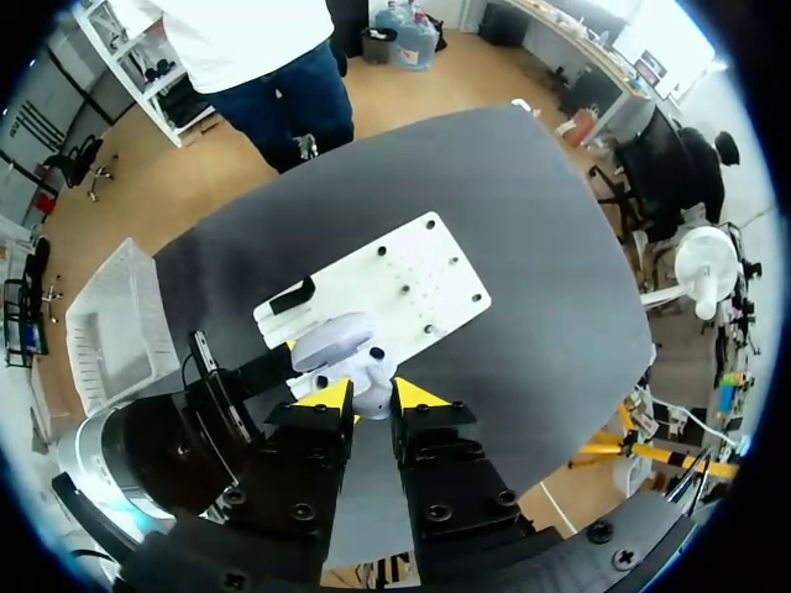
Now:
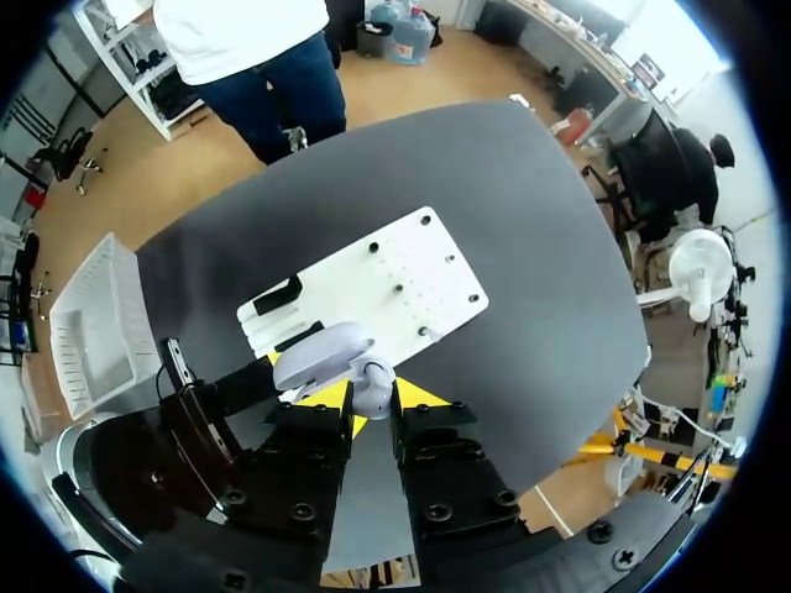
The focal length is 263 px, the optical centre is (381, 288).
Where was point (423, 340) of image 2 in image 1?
[428, 337]
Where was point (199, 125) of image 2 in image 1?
[210, 132]
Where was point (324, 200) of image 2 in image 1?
[335, 207]
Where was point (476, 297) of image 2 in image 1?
[479, 296]
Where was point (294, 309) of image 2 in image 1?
[308, 309]
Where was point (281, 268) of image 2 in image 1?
[295, 271]
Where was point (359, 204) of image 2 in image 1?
[367, 210]
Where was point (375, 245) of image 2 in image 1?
[383, 248]
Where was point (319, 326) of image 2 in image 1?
[332, 321]
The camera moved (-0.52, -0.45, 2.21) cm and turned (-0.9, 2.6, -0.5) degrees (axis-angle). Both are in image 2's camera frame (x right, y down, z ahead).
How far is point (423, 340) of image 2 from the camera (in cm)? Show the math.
Match in image 1: (428, 337)
Lens distortion: small
Without the rotation = (428, 337) rotated by (0.9, -2.6, 0.5) degrees = (415, 333)
Shift in x = 415 − 423 = -8 px, too small to triangulate
Depth by eye ≈ 31.7 cm
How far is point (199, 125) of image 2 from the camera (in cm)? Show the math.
Match in image 1: (210, 132)
Lens distortion: too large to triangulate
Depth by eye ≈ 120.6 cm
